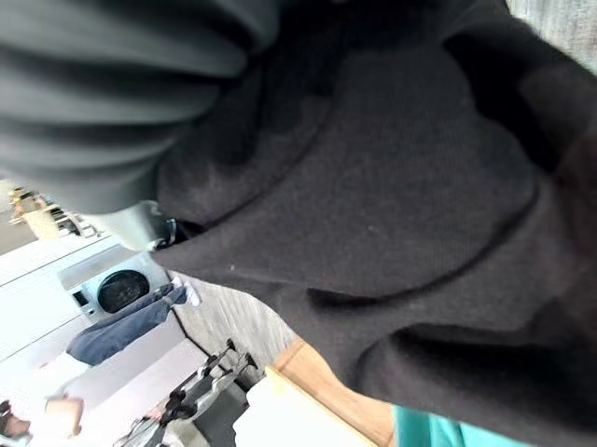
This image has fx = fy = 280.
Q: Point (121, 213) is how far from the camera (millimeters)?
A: approximately 74 mm
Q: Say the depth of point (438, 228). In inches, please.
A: approximately 2.1 in
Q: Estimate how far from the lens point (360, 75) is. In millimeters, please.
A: approximately 63 mm
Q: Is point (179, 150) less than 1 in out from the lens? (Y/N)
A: N
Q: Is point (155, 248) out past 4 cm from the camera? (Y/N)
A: Y
